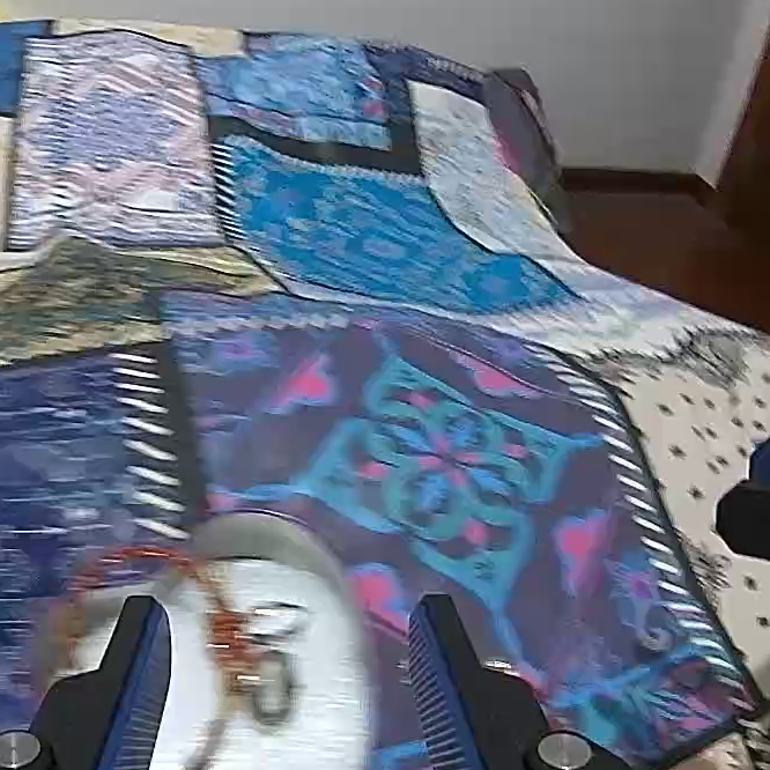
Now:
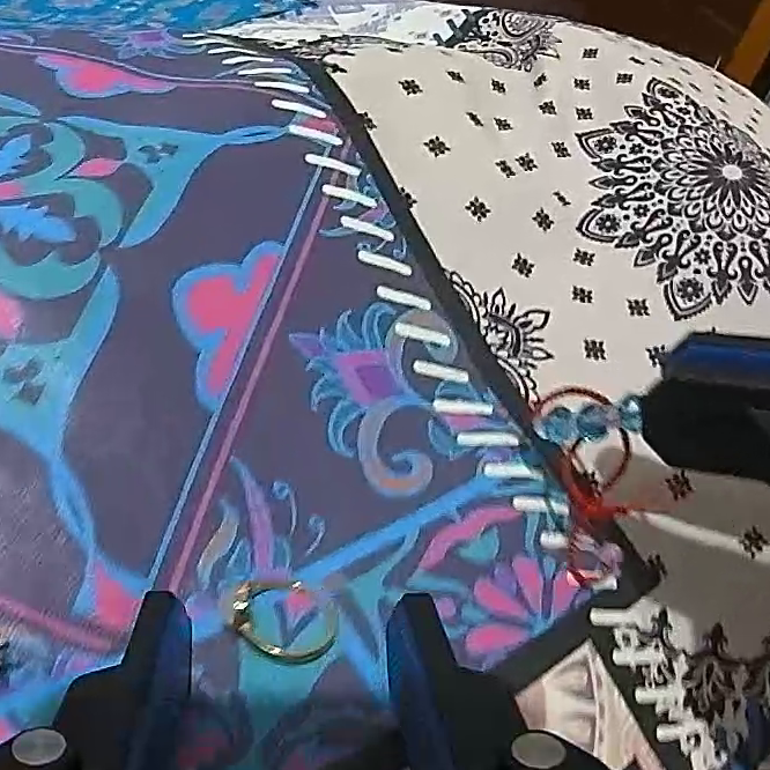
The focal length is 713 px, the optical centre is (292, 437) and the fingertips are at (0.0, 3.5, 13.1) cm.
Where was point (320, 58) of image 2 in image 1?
[613, 381]
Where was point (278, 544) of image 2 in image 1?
[599, 667]
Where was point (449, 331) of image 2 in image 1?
[678, 566]
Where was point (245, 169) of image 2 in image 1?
[585, 463]
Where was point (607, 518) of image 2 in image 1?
[750, 675]
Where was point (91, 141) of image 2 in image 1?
[506, 431]
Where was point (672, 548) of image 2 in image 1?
out of view
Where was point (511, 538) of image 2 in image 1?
[704, 676]
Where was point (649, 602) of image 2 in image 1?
[767, 720]
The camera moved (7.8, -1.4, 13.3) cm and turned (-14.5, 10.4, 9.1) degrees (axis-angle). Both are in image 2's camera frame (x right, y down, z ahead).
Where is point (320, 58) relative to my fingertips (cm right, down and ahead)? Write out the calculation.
Same point in image 1: (613, 381)
Lens distortion: too large to triangulate
Depth by eye ~ 19.4 cm
Right of the camera ~ 0.9 cm
Down from the camera ~ -11.5 cm
Offset = (right, down, depth) - fingertips = (0.9, -11.5, 19.4) - (0.0, 3.5, 13.1) = (0.9, -15.0, 6.3) cm
Between the fingers? no
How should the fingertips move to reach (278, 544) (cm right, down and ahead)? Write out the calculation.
Same point in image 1: (599, 667)
Lens distortion: too large to triangulate
Depth by eye ~ 13.4 cm
Right of the camera = (x - centre x) * depth / focal length = (278 - 292) * 13.4 / 713 = -0.3 cm
Down from the camera = (y - centre y) * depth / focal length = (544 - 437) * 13.4 / 713 = 2.0 cm
Offset = (right, down, depth) - fingertips = (-0.3, 2.0, 13.4) - (0.0, 3.5, 13.1) = (-0.3, -1.5, 0.3) cm
Between the fingers? maybe
